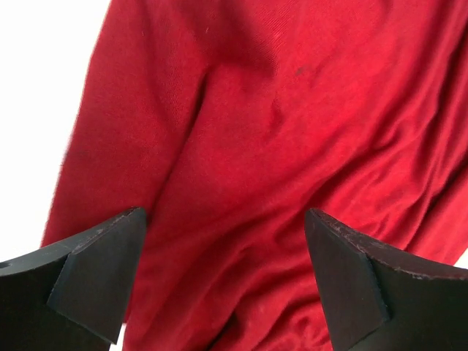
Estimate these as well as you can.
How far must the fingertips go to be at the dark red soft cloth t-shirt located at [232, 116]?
Around 49 millimetres
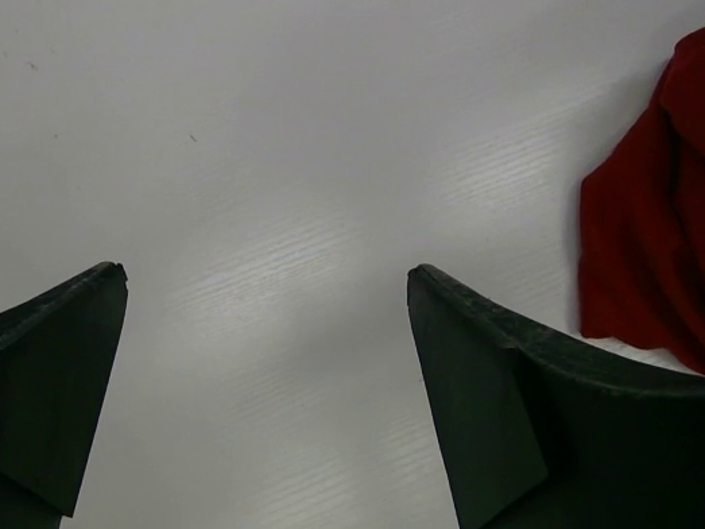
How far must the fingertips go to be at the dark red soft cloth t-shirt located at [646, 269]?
Around 277 millimetres
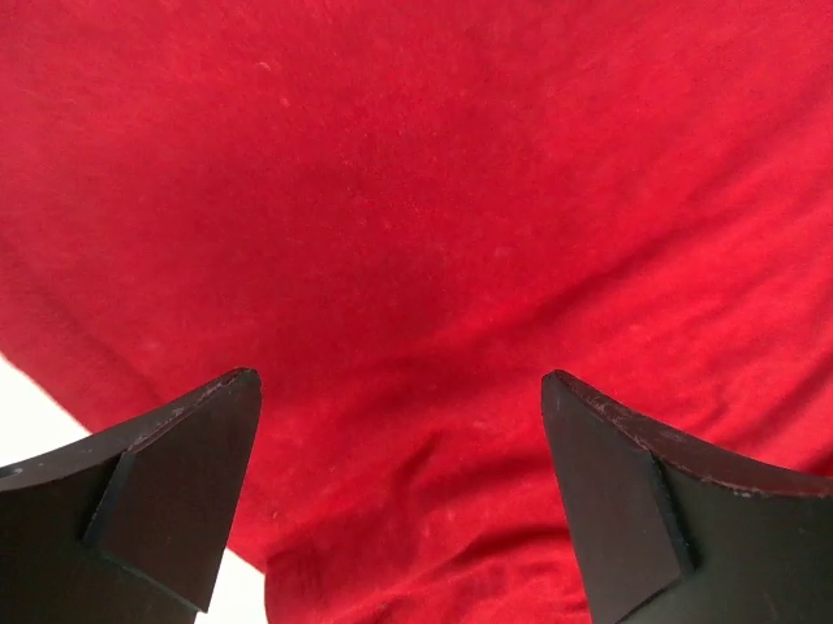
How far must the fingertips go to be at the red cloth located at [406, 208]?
Around 60 millimetres
